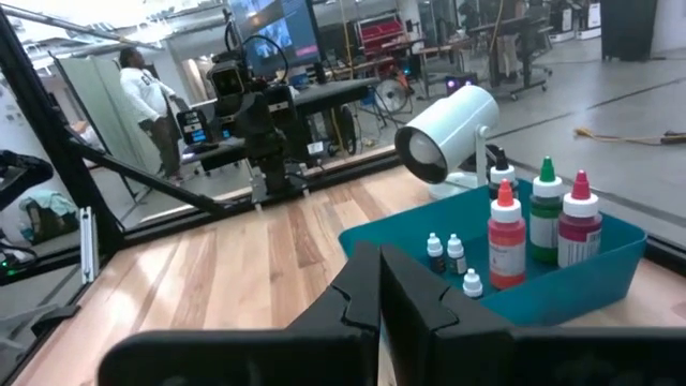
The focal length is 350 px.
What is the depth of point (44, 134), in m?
0.625
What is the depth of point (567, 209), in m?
0.324
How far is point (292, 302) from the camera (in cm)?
43.7
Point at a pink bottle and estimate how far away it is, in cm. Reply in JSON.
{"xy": [580, 225], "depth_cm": 32.1}
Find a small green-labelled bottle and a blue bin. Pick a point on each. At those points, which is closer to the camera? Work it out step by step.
Small green-labelled bottle: at (547, 197), depth ~ 36.5 cm
Blue bin: at (561, 294), depth ~ 30.4 cm
Depths: 30.4 < 36.5
Answer: blue bin
